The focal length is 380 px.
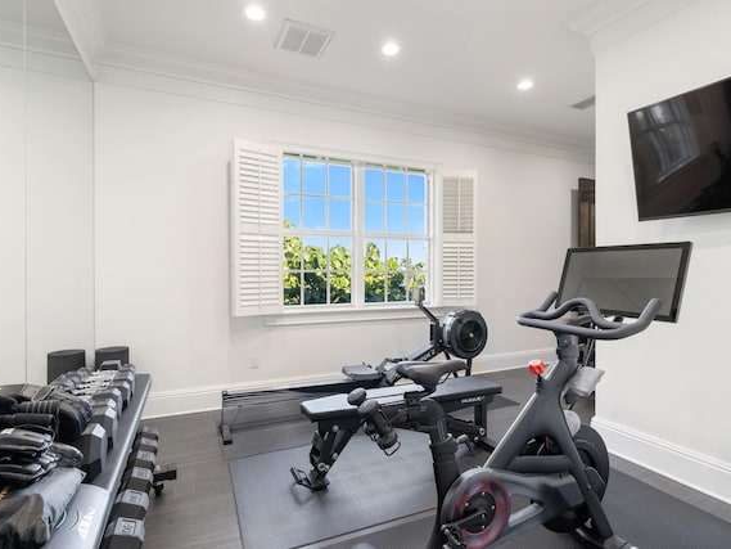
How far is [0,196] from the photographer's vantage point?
198 centimetres

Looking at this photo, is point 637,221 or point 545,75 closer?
point 637,221

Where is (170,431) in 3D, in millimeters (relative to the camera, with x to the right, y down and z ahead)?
(-1613, 1291, 3036)

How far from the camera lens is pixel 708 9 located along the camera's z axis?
2.36m

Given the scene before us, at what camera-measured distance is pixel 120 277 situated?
3.25m

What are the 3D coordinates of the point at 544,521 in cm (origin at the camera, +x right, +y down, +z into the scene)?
(77, 107, 167)

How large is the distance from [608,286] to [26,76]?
356 centimetres

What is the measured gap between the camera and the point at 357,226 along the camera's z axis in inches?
170

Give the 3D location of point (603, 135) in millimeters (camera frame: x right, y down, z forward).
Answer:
(1787, -1047, 2916)

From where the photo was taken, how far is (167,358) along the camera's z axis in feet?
11.1

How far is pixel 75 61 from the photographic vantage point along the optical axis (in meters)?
2.79

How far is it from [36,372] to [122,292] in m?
0.92

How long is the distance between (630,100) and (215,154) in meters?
3.43

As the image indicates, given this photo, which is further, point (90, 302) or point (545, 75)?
point (545, 75)

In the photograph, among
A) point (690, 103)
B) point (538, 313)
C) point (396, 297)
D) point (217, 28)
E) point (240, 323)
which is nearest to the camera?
point (538, 313)

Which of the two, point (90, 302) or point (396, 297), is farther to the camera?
point (396, 297)

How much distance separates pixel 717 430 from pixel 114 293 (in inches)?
175

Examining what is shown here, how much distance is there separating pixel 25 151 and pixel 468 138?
4449mm

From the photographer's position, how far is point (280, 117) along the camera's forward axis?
387cm

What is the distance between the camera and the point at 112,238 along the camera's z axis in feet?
10.6

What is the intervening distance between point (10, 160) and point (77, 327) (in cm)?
144

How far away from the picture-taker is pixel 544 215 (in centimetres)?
542

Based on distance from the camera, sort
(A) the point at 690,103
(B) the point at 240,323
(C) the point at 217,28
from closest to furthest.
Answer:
1. (A) the point at 690,103
2. (C) the point at 217,28
3. (B) the point at 240,323
